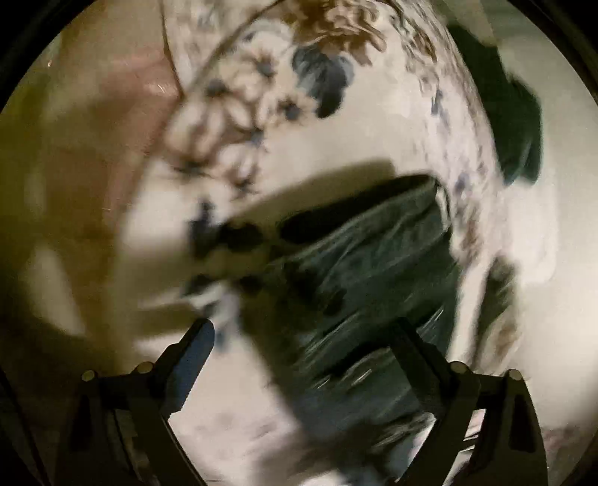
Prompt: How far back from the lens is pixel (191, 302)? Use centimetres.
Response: 10.6

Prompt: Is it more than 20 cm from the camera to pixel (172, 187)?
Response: No.

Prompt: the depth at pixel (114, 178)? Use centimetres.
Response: 7.7

